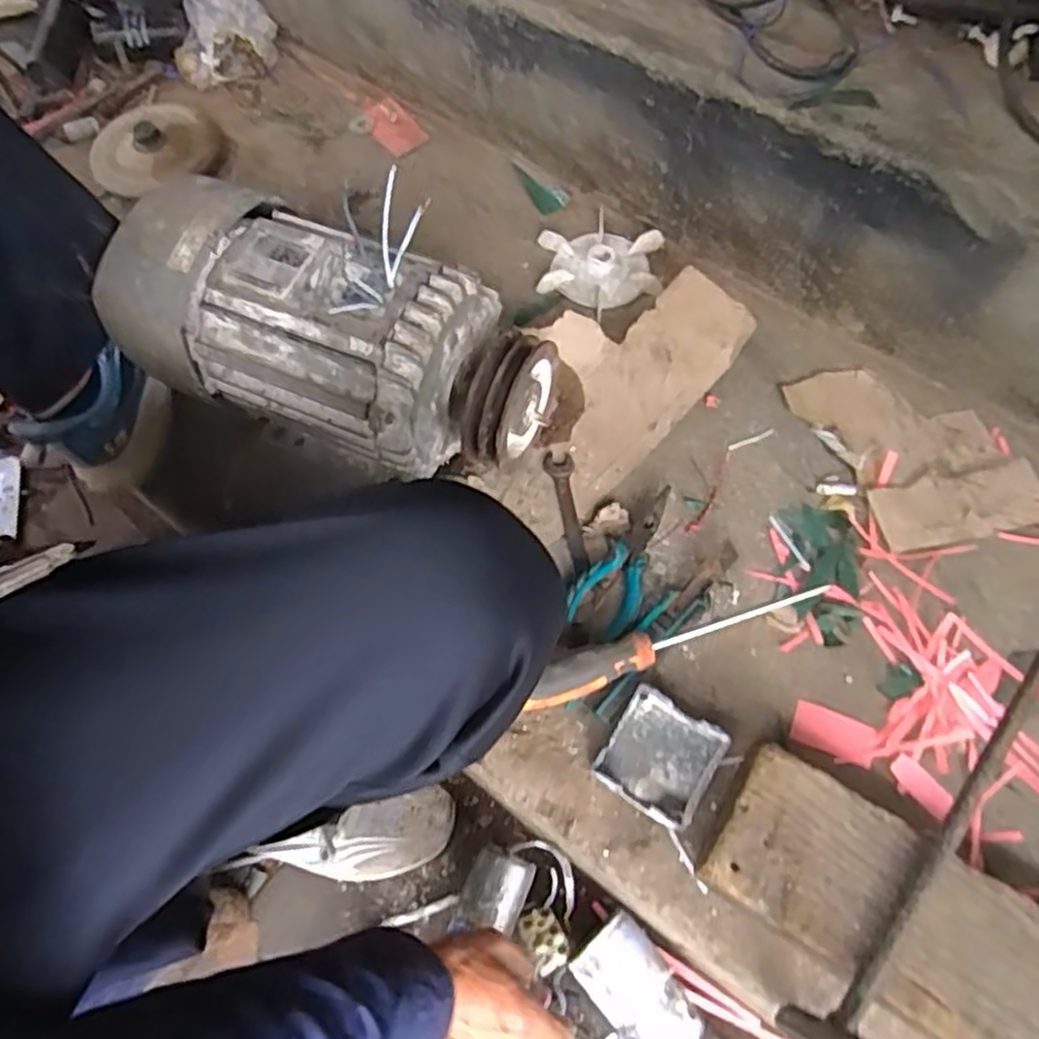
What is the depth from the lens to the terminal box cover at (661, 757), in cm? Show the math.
Edges: (704, 720), (648, 816)
Real size across the line of sight ~ 8.0 cm
Apparent size = sqrt((704 - 648)**2 + (816 - 720)**2) = 111 px
Focal length ~ 730 px
Depth = focal length * real size / apparent size = 730 * 8.0 / 111 = 52.6 cm
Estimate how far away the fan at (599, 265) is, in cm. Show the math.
Edges: (536, 241), (664, 241)
Real size across the line of sight ~ 12.9 cm
Apparent size = 664 - 536 = 128 px
Depth = focal length * real size / apparent size = 730 * 12.9 / 128 = 73.6 cm
